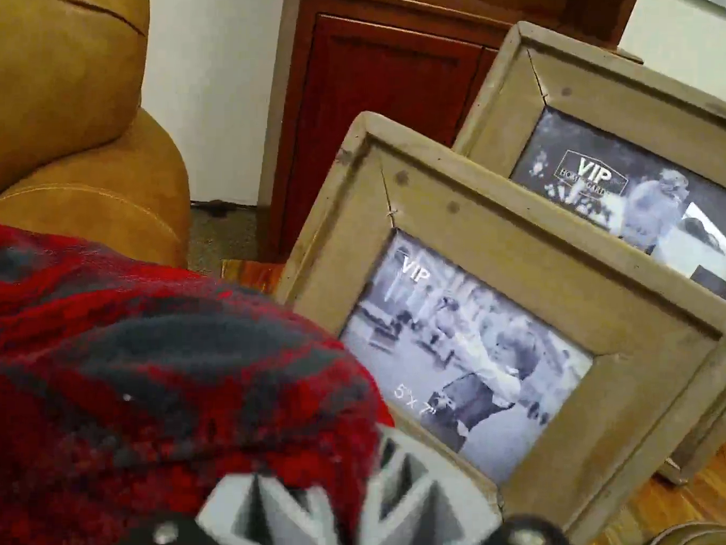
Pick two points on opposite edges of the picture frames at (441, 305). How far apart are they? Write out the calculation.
Actual size: about 29.8 cm
Edge pixels: (304, 226), (678, 441)
Size in the image = sqrt((678 - 304)^2 + (441 - 226)^2) = 431 px
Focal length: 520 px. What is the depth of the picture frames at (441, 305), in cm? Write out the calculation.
Depth = focal length * actual size / size in the image = 520 * 29.8 / 431 = 36.0 cm
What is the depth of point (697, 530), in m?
0.390
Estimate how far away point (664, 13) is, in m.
1.649
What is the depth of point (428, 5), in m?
1.147
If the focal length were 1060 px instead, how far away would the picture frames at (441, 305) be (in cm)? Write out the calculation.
Depth = focal length * actual size / size in the image = 1060 * 29.8 / 431 = 73.3 cm
